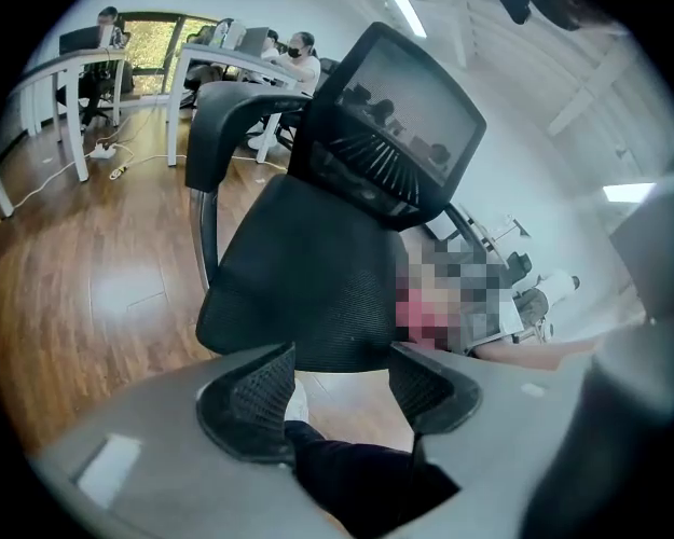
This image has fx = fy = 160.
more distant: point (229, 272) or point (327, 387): point (327, 387)
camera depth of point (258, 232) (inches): 10.1
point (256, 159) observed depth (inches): 44.6
